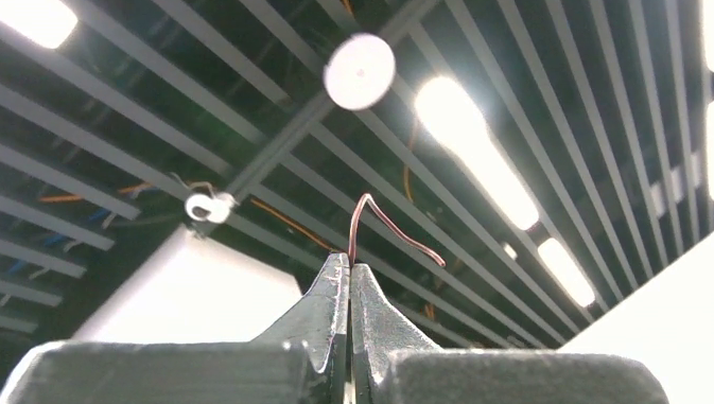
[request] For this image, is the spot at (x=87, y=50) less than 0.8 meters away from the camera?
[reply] no
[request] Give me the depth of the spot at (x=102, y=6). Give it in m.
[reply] 1.18
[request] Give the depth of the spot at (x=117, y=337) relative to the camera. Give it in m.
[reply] 1.46
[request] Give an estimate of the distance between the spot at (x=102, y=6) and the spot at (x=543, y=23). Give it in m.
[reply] 1.50
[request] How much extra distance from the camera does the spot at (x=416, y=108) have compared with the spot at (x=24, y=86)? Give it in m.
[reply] 0.56
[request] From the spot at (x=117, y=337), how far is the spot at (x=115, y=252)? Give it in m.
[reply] 0.28
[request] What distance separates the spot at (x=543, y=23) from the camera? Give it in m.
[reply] 1.76
